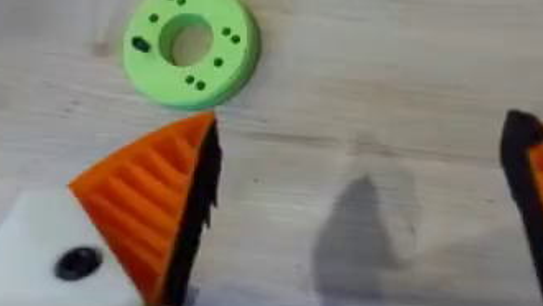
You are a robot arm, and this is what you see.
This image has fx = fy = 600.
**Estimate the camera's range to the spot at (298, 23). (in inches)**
about 16.1 in

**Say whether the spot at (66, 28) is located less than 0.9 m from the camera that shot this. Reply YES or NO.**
YES

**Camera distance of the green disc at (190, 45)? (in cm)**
about 42.1 cm

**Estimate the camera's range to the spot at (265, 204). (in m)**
about 0.395 m

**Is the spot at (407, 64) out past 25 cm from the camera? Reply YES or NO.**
YES

